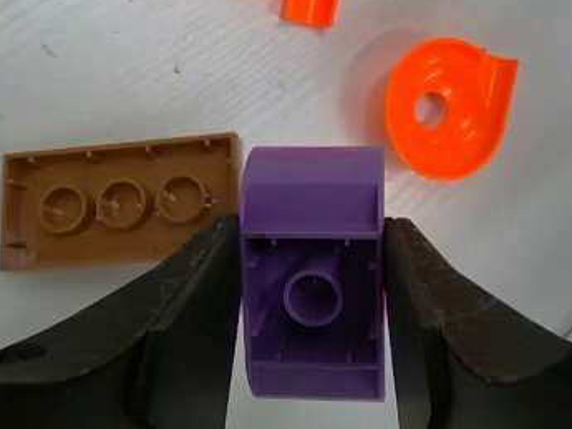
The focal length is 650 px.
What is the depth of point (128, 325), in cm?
8.4
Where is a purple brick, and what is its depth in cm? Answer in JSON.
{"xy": [310, 201], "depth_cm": 14.1}
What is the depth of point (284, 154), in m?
0.150
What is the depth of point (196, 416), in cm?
9.9
